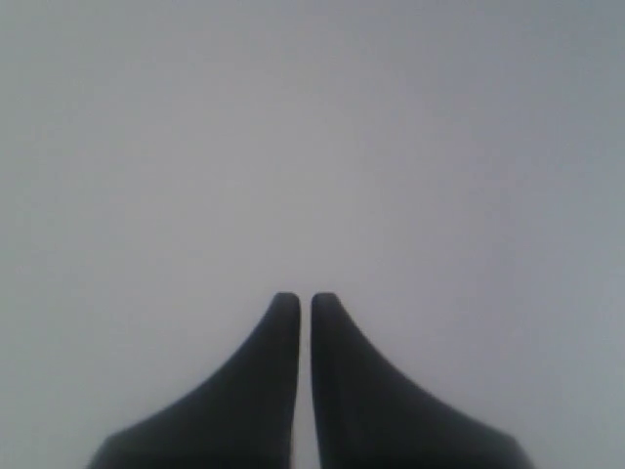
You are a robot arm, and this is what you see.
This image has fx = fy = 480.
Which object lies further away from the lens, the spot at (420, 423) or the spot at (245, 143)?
spot at (245, 143)
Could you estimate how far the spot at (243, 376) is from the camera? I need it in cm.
7.6
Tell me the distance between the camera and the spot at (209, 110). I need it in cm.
34.7
